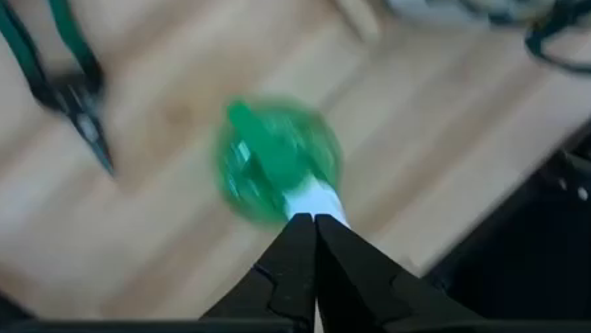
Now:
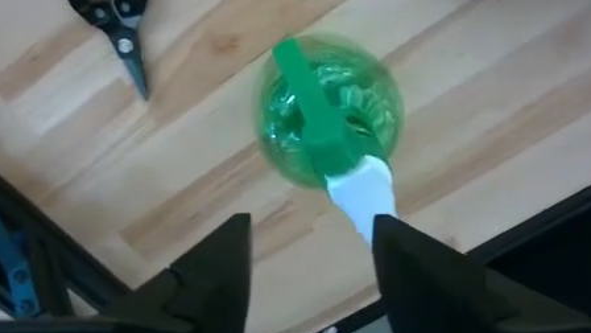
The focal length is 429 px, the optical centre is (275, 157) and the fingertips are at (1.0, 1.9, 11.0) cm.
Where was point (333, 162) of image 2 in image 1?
[288, 183]
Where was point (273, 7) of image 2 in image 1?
[216, 78]
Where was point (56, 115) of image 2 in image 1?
[25, 203]
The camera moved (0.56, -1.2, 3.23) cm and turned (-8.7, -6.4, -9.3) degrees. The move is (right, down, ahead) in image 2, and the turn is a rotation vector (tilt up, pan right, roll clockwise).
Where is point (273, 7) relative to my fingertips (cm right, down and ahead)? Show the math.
In image 1: (216, 78)
Lens distortion: small
Corrected for the turn = (216, 78) rotated by (8.7, 6.4, 9.3) degrees = (282, 4)
Parallax in x = 282 − 273 = 9 px, too small to triangulate
Depth ≈ 25.9 cm
Right of the camera = (x − centre x) × depth / focal length = (273 − 275) × 25.9 / 429 = -0.1 cm
Down from the camera = (y − centre y) × depth / focal length = (7 − 157) × 25.9 / 429 = -9.1 cm
Offset = (right, down, depth) − fingertips = (-0.1, -9.1, 25.9) − (1.0, 1.9, 11.0) = (-1.1, -11.0, 14.9) cm
Between the fingers? no
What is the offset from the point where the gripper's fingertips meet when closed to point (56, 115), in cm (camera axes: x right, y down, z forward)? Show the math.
In image 1: (25, 203)
Lens distortion: small
Corrected for the turn = (25, 203) rotated by (8.7, 6.4, 9.3) degrees = (86, 102)
Parallax in x = 86 − 56 = 30 px
Pixels from centre = 86 − 275 = -189 px
Depth = (focal length × move right − pixels from centre × move ahead) / parallax = (429 × 0.56 − (-189) × 3.23) / 30 = (240.24 − (-610.47)) / 30 = 850.71 / 30 = 28.4 cm
Right of the camera ≈ -14.7 cm
Down from the camera ≈ -2.8 cm
Offset = (right, down, depth) − fingertips = (-14.7, -2.8, 28.4) − (1.0, 1.9, 11.0) = (-15.7, -4.7, 17.4) cm
Between the fingers? no
